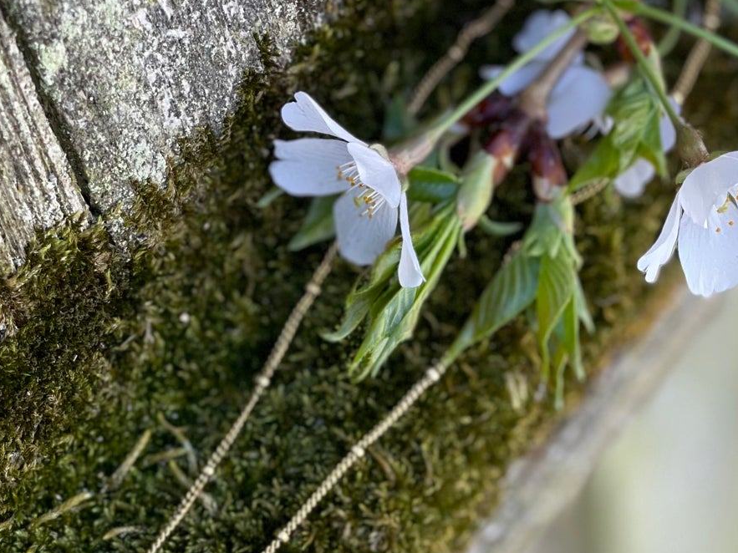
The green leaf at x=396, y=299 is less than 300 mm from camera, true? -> yes
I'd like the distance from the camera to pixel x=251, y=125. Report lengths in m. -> roughly 0.182 m
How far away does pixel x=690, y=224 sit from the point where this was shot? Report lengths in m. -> roughly 0.169 m
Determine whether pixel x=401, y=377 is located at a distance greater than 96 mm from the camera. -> yes
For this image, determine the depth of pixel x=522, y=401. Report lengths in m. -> roughly 0.194 m
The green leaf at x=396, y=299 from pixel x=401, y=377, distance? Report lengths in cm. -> roughly 2.4 cm
